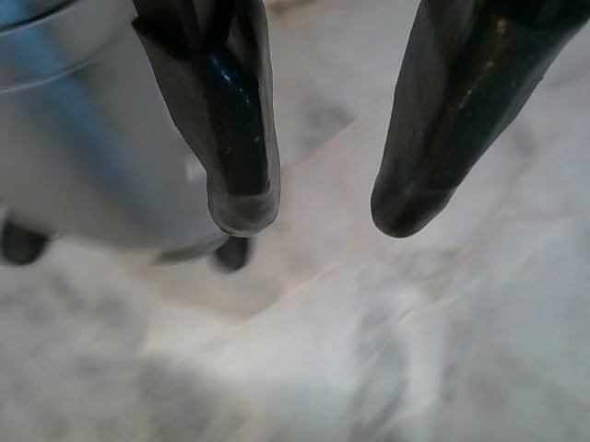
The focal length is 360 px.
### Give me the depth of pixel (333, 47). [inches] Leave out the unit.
29.3

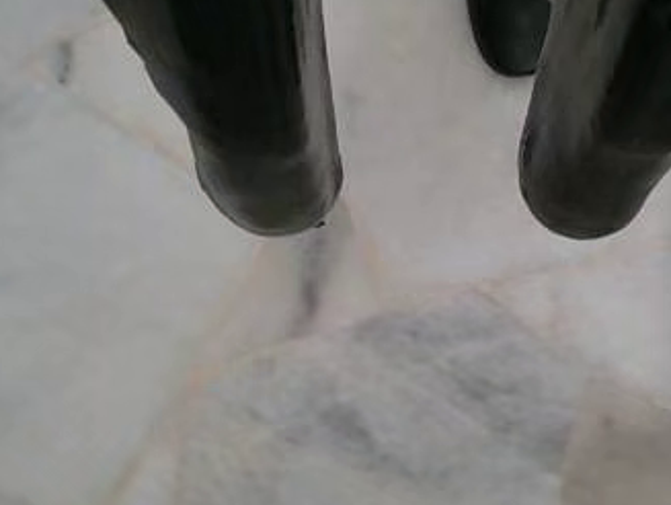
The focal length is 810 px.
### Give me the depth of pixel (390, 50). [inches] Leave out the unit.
23.8

